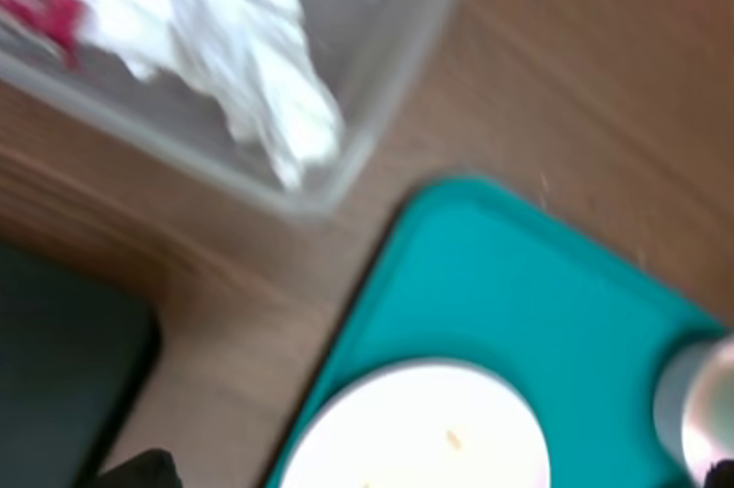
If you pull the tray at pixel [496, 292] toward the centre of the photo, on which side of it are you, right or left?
Left
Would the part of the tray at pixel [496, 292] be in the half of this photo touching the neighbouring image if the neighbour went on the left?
No
